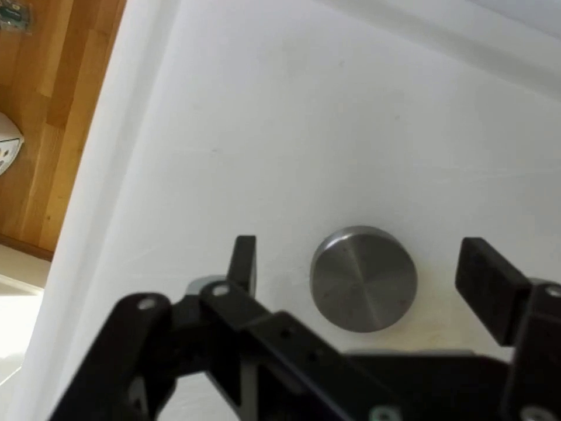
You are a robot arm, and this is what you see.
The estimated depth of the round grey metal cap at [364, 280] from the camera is 7.0 inches.
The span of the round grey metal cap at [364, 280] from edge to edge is 1.7 inches.
